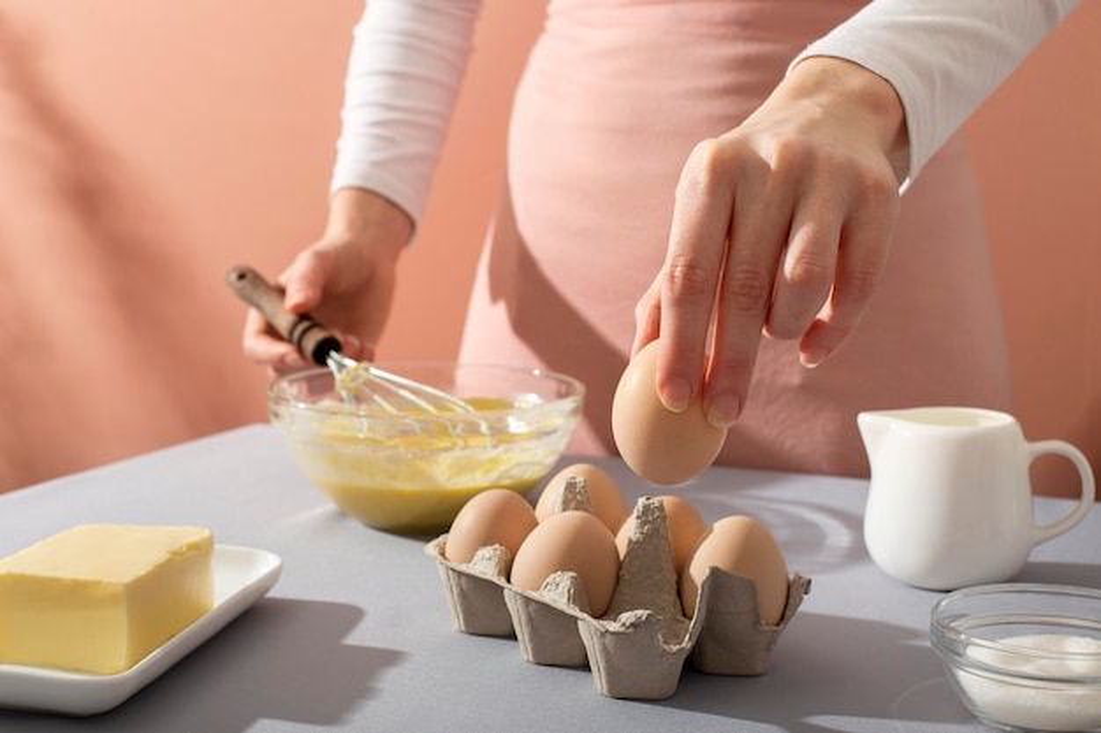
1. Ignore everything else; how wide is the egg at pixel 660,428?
The egg at pixel 660,428: about 4.0 cm.
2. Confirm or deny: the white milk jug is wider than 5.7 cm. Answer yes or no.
yes
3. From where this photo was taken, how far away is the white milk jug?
87.9 cm from the camera.
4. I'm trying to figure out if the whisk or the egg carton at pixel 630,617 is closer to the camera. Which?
The egg carton sits closer.
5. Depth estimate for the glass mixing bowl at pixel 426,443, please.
Somewhere near 98.8 cm.
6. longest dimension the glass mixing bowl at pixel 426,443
I'd put the glass mixing bowl at pixel 426,443 at 14.5 cm.
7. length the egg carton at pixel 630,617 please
I'd guess 13.5 cm.
